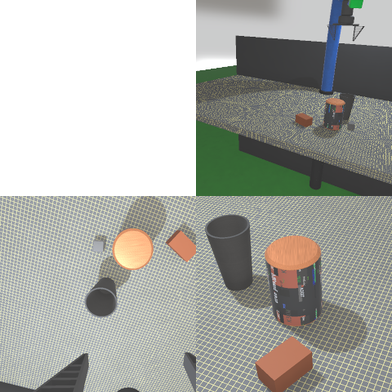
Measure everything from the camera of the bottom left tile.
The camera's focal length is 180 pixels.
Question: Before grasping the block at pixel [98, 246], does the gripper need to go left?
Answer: yes

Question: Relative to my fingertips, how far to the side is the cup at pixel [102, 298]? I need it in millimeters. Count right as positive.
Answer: -57

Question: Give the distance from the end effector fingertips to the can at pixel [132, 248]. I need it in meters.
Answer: 0.227

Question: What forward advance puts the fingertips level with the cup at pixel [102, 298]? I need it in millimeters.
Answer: 303

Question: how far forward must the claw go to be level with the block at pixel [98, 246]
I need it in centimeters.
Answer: 30.8

